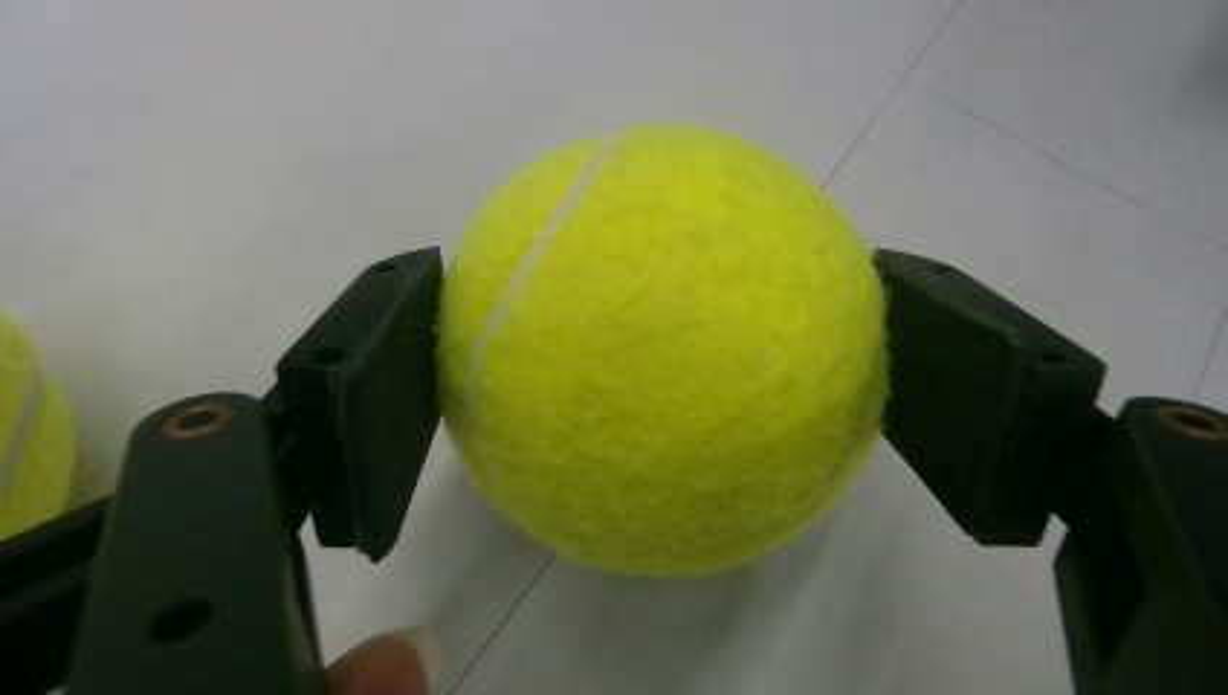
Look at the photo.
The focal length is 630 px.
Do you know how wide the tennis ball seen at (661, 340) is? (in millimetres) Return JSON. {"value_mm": 63}
